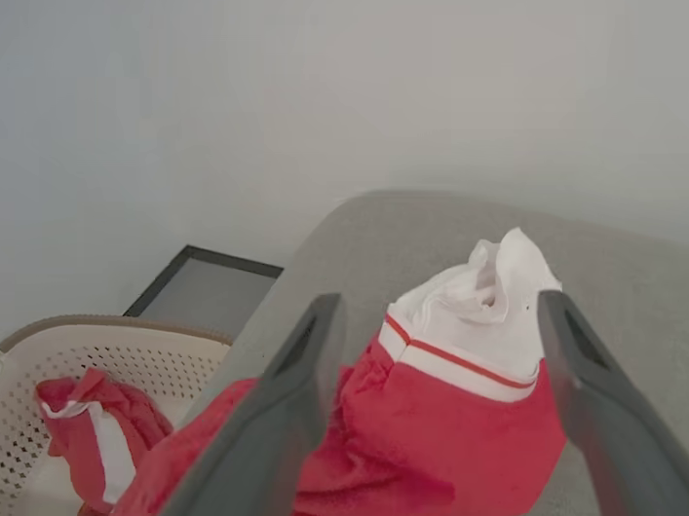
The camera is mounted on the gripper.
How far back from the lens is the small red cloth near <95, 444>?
About 601 mm.
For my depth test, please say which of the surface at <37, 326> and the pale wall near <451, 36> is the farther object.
The surface at <37, 326>.
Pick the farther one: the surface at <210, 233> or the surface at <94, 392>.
The surface at <210, 233>.
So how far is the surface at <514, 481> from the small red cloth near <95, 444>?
About 534 mm.
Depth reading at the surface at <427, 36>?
About 450 mm.
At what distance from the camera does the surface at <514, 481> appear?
About 207 mm.
